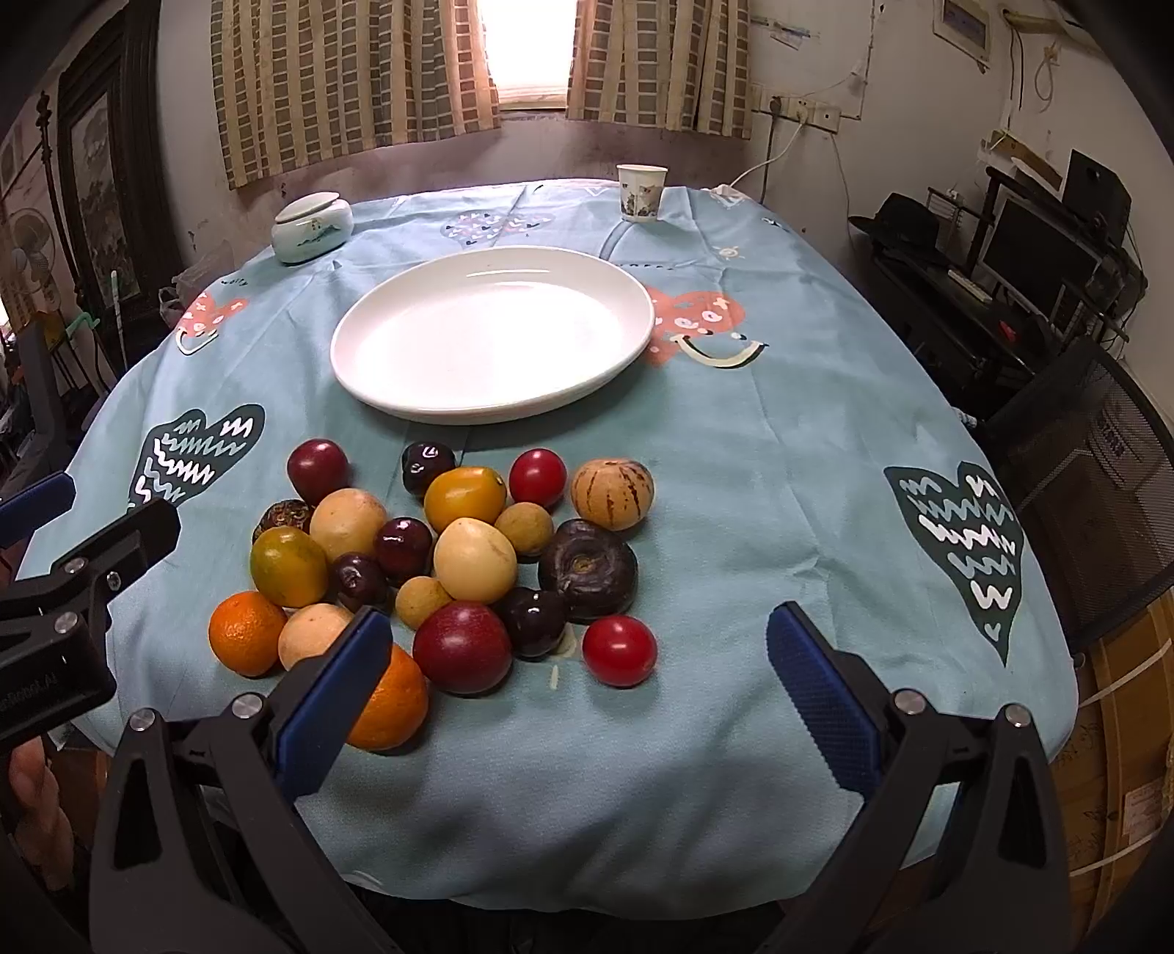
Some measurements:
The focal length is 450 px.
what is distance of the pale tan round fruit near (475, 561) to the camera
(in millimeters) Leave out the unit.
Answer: 188
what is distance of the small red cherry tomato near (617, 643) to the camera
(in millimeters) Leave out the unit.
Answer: 171
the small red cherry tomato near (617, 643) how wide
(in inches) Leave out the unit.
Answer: 1.2
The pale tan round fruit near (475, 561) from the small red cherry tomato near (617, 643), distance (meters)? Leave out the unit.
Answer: 0.069
